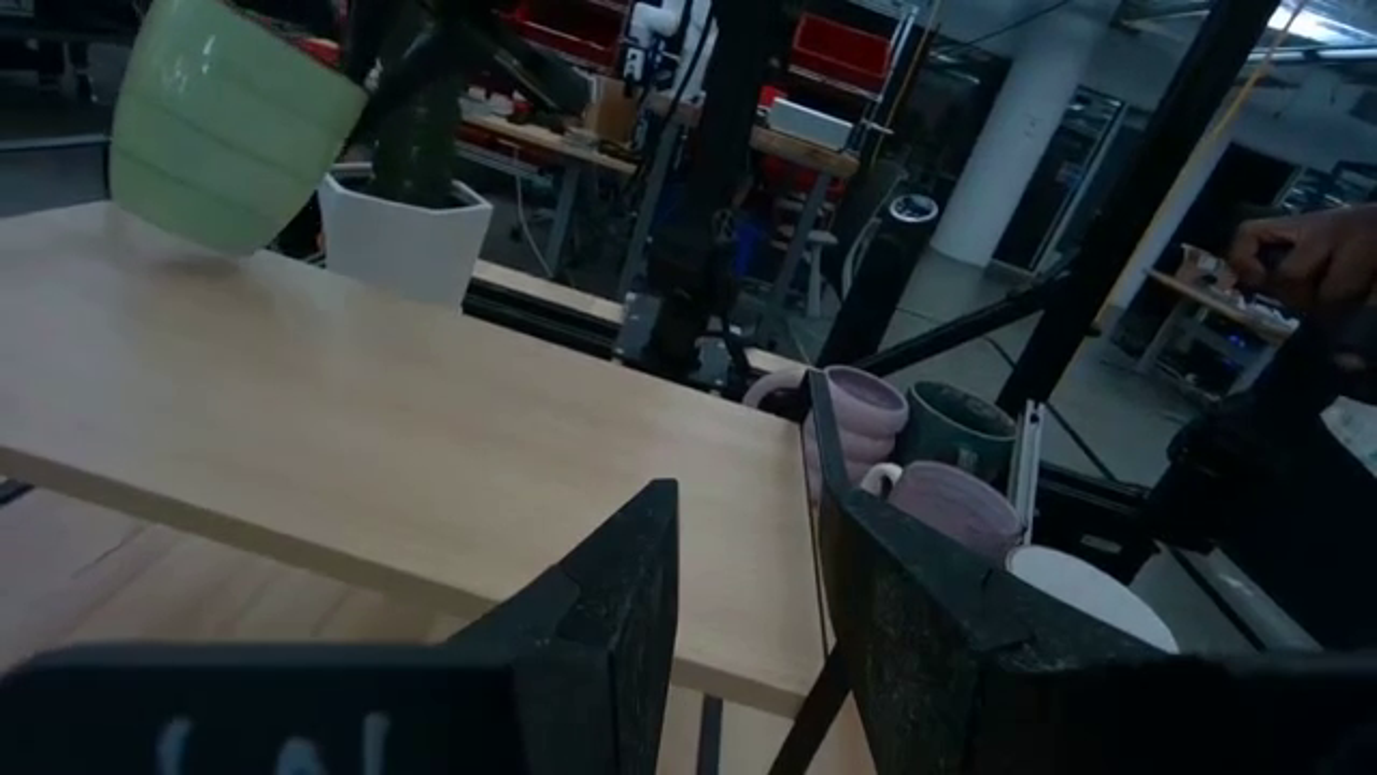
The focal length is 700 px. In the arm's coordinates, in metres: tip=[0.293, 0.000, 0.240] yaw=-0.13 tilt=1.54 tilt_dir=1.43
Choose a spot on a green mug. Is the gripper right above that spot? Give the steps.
Green mug: pixel (218, 117)
Going straight down, the gripper lands: below the image
Error right in the image ~ -0.224 m
Error up in the image ~ 0.228 m
Image right, in the arm's axes = (cos(yaw), sin(yaw)) = (cos(-0.13), sin(-0.13)) = (0.992, -0.130)
Image up, in the arm's axes = (-sin(yaw), cos(yaw)) = (0.130, 0.992)
Move = error right * image right + error up * image up = -0.224 * (0.992, -0.130) + 0.228 * (0.130, 0.992) = (-0.193, 0.255) m
New position = tip + move = (0.293, 0.000) + (-0.193, 0.255) = (0.100, 0.255) m
Distance to move = sqrt((-0.193)**2 + 0.255**2) = 0.320 m
Lined up (within 0.02 m)? 0.320 >= 0.02, so no
